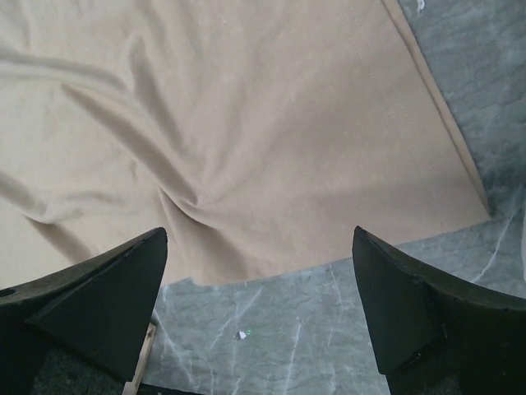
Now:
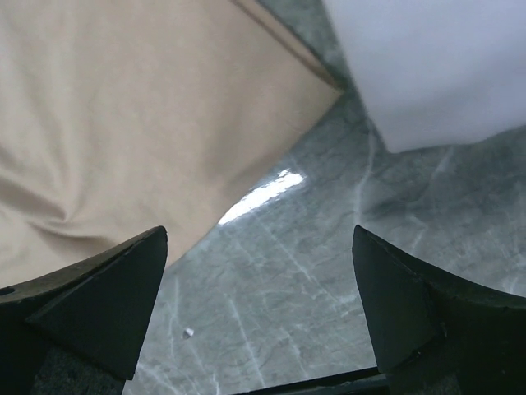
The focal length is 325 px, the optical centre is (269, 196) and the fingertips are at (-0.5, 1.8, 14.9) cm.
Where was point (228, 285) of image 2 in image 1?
[305, 311]
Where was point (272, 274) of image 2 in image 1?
[351, 319]
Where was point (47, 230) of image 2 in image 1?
[178, 207]
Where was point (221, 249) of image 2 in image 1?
[318, 283]
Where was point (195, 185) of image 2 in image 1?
[330, 229]
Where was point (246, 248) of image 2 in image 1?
[341, 291]
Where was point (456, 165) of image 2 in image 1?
out of view
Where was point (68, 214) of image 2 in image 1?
[200, 201]
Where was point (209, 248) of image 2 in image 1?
[309, 278]
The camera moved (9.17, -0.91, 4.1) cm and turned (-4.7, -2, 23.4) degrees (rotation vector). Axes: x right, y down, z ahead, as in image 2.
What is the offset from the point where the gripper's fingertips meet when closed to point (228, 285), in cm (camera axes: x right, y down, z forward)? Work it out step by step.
In image 1: (305, 311)
Lens distortion: small
Corrected for the turn = (305, 311) rotated by (4.7, 2, -23.4) degrees = (352, 258)
Parallax in x = 352 − 228 = 124 px
Pixels from centre = 352 − 269 = 83 px
Depth = (focal length × move right − pixels from centre × move ahead) ÷ parallax = (325 × 9.17 − 83 × 4.1) ÷ 124 = (2980.25 − 340.3) ÷ 124 = 2639.95 ÷ 124 = 21.3 cm
Right of the camera = (x − centre x) × depth ÷ focal length = (228 − 269) × 21.3 ÷ 325 = -2.7 cm
Down from the camera = (y − centre y) × depth ÷ focal length = (285 − 196) × 21.3 ÷ 325 = 5.8 cm
Offset = (right, down, depth) − fingertips = (-2.7, 5.8, 21.3) − (-0.5, 1.8, 14.9) = (-2.2, 4.0, 6.4) cm
If I closed now, would that point be between the fingertips? no
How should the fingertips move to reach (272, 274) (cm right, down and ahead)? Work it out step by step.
In image 1: (351, 319)
Lens distortion: small
Corrected for the turn = (351, 319) rotated by (4.7, 2, -23.4) degrees = (397, 247)
Parallax in x = 397 − 272 = 125 px
Pixels from centre = 397 − 269 = 128 px
Depth = (focal length × move right − pixels from centre × move ahead) ÷ parallax = (325 × 9.17 − 128 × 4.1) ÷ 125 = (2980.25 − 524.8) ÷ 125 = 2455.45 ÷ 125 = 19.6 cm
Right of the camera = (x − centre x) × depth ÷ focal length = (272 − 269) × 19.6 ÷ 325 = 0.2 cm
Down from the camera = (y − centre y) × depth ÷ focal length = (274 − 196) × 19.6 ÷ 325 = 4.7 cm
Offset = (right, down, depth) − fingertips = (0.2, 4.7, 19.6) − (-0.5, 1.8, 14.9) = (0.7, 2.9, 4.7) cm
If I closed now, would that point be between the fingertips? no
